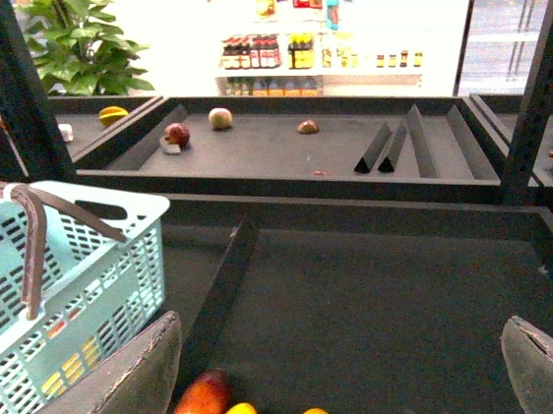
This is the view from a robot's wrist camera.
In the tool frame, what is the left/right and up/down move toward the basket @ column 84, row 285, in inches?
To line the gripper up with the basket @ column 84, row 285 in its own frame, it should move 10.3 inches to the left and 7.6 inches down.
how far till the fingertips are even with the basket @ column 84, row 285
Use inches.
10.9 inches or so.
